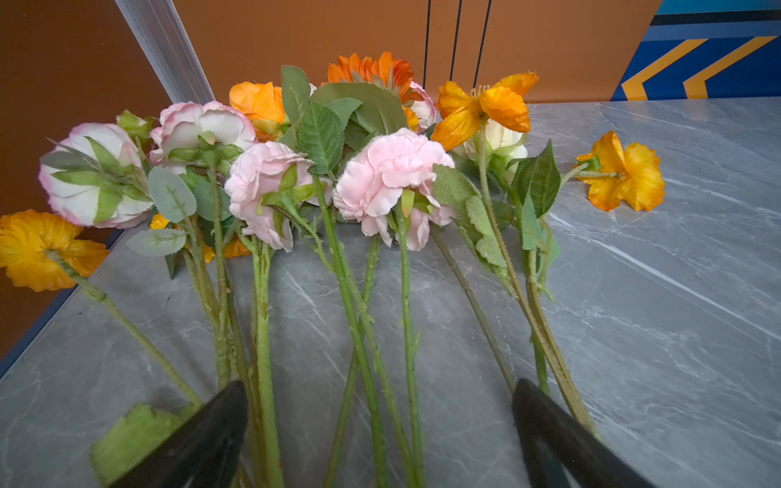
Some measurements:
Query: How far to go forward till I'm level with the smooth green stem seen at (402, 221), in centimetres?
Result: 9.6 centimetres
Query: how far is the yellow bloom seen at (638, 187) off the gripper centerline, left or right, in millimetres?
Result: right: 216 millimetres
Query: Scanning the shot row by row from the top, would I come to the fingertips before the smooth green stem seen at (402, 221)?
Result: no
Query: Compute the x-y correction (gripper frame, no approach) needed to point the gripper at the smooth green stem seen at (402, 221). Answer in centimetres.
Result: right: 1.6 centimetres; up: 2.0 centimetres
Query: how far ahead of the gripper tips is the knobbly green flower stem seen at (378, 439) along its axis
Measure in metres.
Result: 0.017 metres
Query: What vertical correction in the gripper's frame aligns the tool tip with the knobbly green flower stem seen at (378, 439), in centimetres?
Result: down: 5.4 centimetres
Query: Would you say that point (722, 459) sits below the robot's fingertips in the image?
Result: yes
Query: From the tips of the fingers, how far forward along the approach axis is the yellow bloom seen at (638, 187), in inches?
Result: 6.1 inches
